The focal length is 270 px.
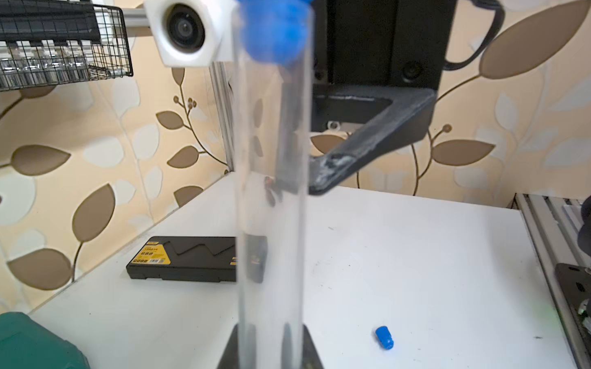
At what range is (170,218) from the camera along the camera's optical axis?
2.058 ft

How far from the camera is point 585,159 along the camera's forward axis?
0.543 meters

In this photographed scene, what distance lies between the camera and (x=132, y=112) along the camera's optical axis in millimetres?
568

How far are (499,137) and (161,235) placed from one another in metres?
0.697

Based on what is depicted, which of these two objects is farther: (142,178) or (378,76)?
(142,178)

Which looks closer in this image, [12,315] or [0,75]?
[0,75]

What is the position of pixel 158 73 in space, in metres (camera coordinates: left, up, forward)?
(0.326, 0.245, 0.616)

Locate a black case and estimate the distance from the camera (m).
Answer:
(193, 259), 0.459 m

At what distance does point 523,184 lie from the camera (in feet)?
1.960

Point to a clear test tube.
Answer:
[272,194]

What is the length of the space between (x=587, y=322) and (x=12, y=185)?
794 mm

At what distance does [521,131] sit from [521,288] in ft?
0.999

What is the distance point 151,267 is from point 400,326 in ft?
1.286

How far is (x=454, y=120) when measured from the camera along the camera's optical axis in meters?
0.600

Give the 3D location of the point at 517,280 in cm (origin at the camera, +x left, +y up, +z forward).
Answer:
(-30.8, -12.6, 41.3)

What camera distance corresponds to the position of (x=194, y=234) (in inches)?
22.34

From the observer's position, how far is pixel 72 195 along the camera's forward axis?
478mm

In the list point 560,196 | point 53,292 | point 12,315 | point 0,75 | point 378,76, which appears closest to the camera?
point 378,76

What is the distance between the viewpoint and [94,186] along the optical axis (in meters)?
0.510
